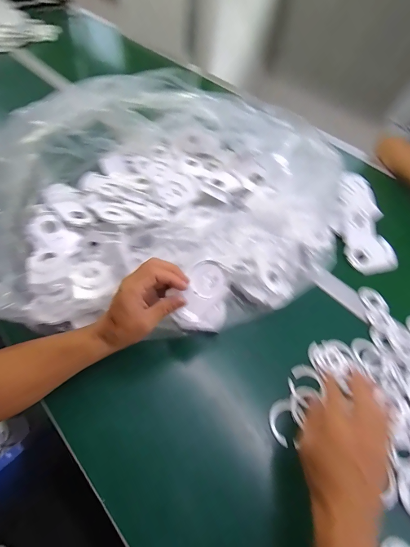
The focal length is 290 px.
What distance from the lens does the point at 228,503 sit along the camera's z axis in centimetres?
36.5

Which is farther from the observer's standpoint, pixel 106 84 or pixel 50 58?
pixel 50 58

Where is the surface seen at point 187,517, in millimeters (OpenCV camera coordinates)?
(-22, 302, 363)

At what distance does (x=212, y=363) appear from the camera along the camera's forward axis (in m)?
0.449

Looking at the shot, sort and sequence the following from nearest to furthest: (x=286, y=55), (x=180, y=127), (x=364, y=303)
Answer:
(x=364, y=303) < (x=180, y=127) < (x=286, y=55)

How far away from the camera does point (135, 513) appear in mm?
371

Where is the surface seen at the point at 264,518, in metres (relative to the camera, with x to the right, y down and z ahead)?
(0.072, 0.296, 0.356)

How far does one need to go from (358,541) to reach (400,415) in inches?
6.71

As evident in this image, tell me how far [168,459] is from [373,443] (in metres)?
0.258

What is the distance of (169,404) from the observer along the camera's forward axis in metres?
0.432

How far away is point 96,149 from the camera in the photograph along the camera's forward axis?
62.9 cm

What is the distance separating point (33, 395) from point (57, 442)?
0.287 meters

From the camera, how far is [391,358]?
44.7 centimetres

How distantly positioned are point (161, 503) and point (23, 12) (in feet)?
6.544

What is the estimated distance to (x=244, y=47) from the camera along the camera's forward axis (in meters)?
1.806

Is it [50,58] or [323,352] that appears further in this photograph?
[50,58]

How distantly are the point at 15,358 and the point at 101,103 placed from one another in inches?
21.53

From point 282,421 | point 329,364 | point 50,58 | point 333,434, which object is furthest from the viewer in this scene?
point 50,58

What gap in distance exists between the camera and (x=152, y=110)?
2.228 feet

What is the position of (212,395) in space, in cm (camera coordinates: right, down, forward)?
(1.1, 18.0, 42.9)

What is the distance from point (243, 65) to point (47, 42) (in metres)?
1.265

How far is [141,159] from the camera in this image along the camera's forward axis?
0.627m

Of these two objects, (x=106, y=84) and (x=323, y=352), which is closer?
(x=323, y=352)
